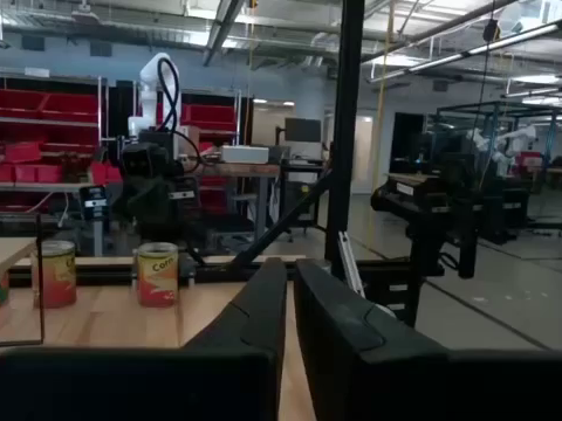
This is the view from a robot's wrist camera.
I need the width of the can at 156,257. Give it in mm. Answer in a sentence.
The true width of the can at 156,257 is 67 millimeters.
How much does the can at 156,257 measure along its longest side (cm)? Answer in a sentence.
Judging from the image, the can at 156,257 is about 10.9 centimeters long.
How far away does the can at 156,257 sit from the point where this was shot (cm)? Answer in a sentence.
The can at 156,257 is at a depth of 63.1 centimeters.
